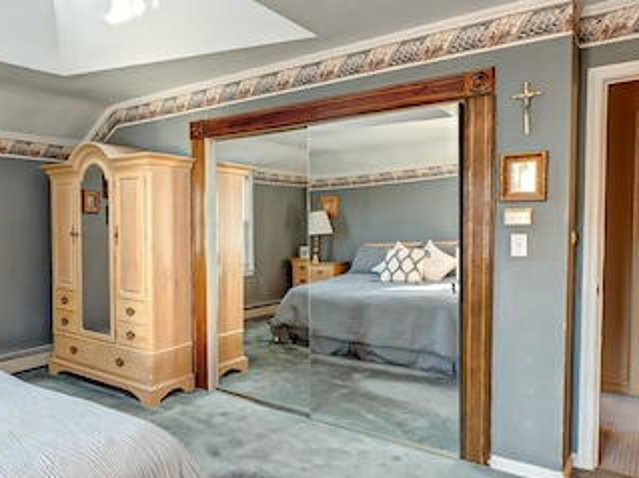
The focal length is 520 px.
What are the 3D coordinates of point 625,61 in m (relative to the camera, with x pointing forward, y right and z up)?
(3.01, 1.44, 0.87)

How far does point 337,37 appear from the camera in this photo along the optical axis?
3.17 m

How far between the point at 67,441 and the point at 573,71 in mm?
2844

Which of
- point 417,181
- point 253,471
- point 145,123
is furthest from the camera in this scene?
point 145,123

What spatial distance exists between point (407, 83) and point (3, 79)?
9.06ft

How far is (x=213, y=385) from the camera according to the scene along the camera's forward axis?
3.98m

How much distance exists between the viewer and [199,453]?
2.89 meters

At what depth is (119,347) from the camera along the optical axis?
3.71m

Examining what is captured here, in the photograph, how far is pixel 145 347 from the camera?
360 cm

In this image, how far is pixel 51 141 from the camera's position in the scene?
14.1 feet

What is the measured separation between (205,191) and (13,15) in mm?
1764

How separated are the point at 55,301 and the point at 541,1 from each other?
3.87m

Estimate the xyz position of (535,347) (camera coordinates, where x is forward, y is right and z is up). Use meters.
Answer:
(2.95, 1.04, -0.55)

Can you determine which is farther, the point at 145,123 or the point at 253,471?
the point at 145,123

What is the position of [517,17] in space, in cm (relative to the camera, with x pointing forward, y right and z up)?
(290, 92, 109)

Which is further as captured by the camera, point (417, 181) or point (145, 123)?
point (145, 123)

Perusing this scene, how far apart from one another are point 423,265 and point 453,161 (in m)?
0.69

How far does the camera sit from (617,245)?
4.47 m

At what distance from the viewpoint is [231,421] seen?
3.42 metres

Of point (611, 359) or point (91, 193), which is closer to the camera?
point (91, 193)

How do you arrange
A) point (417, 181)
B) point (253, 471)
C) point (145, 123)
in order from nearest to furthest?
point (253, 471) < point (417, 181) < point (145, 123)

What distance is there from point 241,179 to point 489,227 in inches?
81.9

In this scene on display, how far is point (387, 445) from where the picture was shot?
127 inches
